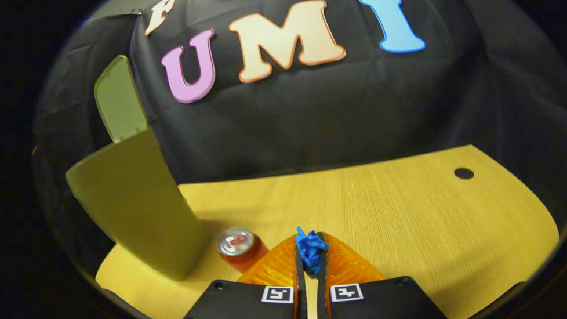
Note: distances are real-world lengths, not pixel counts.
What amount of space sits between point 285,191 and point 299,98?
0.339 metres

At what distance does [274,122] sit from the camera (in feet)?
2.138

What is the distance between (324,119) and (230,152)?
389 millimetres

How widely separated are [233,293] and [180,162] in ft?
2.831

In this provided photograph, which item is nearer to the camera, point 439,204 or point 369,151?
point 439,204

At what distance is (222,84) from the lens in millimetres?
624

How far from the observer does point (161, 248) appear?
23.9cm

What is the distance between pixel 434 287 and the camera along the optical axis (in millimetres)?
127

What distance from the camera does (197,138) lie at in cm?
74.0

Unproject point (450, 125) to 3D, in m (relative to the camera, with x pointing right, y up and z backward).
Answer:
(0.621, 0.157, -0.509)

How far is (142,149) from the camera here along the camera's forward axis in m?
0.251

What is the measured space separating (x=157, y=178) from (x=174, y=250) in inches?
5.89

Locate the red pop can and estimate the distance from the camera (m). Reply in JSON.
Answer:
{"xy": [237, 245], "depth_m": 0.198}

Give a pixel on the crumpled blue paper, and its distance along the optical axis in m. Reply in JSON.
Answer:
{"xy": [310, 247], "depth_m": 0.113}

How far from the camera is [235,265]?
0.191 m

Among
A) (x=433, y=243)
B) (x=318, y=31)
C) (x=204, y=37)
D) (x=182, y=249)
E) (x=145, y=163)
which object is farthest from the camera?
(x=204, y=37)

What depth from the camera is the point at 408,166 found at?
1.455 ft

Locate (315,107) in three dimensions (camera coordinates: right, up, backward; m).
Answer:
(0.101, 0.197, -0.600)

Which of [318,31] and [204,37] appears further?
[204,37]
